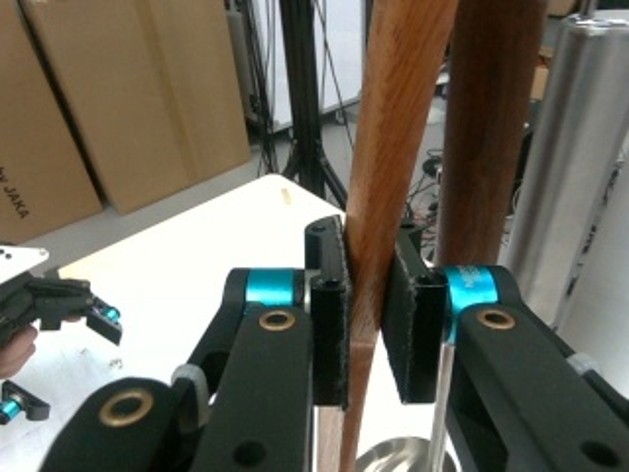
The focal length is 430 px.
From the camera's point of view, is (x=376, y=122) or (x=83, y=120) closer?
(x=376, y=122)

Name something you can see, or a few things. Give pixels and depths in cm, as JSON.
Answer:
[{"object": "wooden spatula", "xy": [390, 197], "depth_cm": 8.2}]

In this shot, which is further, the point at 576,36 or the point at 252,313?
the point at 576,36

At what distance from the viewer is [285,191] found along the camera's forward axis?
82.6 centimetres

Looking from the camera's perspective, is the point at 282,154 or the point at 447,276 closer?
the point at 447,276

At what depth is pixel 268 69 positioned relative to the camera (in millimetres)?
1681

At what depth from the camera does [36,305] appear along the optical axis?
0.390 m

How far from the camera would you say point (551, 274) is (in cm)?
13.7

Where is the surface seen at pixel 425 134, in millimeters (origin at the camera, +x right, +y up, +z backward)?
(648, 590, -2489)

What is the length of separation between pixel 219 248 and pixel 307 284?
0.610 metres

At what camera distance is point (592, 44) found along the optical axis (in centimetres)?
9.8

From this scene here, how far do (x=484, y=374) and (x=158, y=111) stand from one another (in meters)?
2.127

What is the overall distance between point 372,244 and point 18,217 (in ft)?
7.265

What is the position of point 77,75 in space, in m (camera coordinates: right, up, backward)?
(-0.947, 0.640, -1.695)

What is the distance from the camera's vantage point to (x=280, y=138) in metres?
2.535

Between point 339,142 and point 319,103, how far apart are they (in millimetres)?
988

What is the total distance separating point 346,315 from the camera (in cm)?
8.1

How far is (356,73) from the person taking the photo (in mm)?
2701
